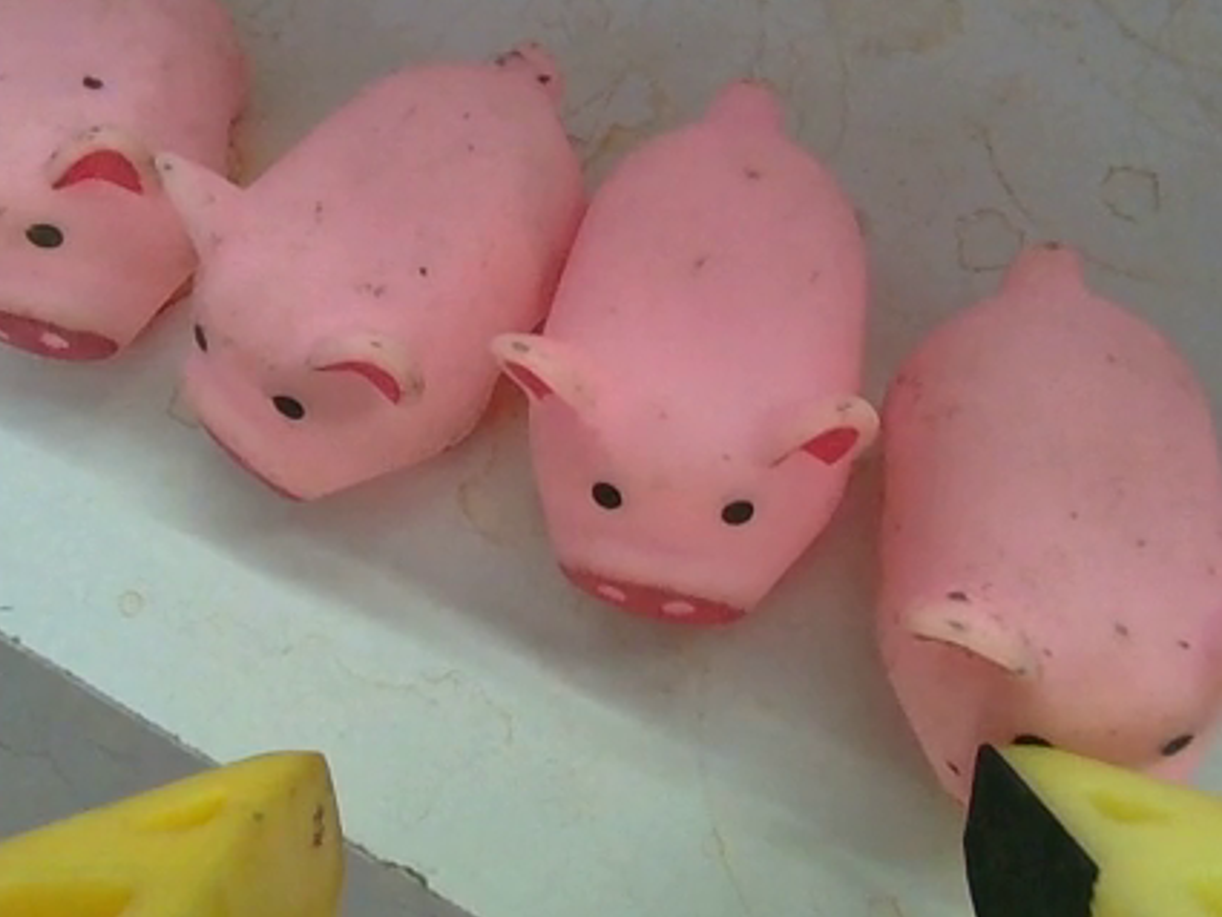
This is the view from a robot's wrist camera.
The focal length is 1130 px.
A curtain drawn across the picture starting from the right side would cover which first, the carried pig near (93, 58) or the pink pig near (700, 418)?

the pink pig

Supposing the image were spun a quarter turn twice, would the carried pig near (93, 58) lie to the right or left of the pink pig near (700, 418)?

right

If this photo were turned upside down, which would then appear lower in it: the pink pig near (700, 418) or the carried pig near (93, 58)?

the carried pig

